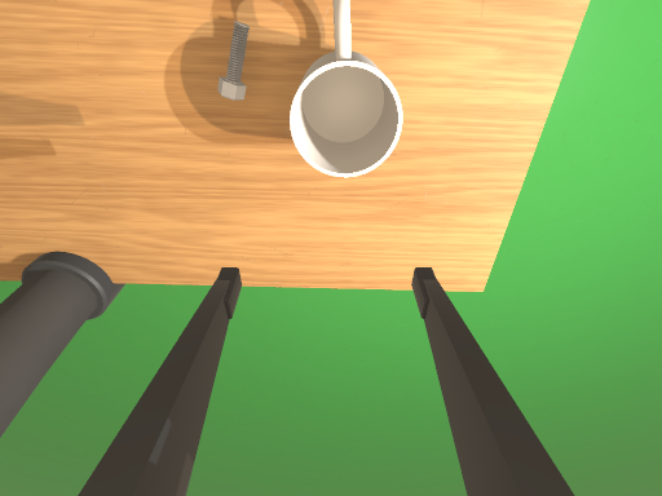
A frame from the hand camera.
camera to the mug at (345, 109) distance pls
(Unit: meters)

roughly 0.291 m

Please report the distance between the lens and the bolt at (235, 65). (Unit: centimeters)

roughly 26.3 cm

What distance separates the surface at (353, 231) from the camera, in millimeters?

roughly 364 mm

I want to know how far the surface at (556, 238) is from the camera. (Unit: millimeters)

roughly 1399 mm

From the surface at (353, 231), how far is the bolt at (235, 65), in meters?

roughly 0.186 m

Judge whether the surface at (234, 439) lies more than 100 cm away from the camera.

yes

